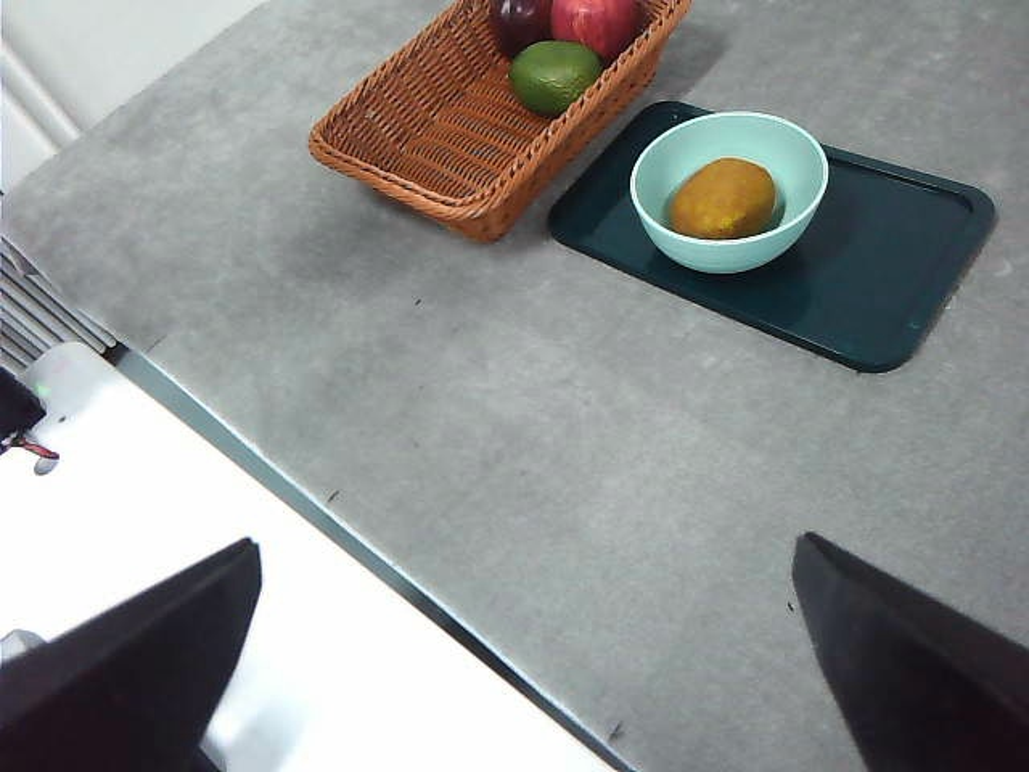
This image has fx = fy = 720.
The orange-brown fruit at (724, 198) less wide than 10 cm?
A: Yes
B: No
A
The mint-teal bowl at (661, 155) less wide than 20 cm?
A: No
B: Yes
B
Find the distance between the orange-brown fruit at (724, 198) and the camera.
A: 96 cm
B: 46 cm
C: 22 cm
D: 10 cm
B
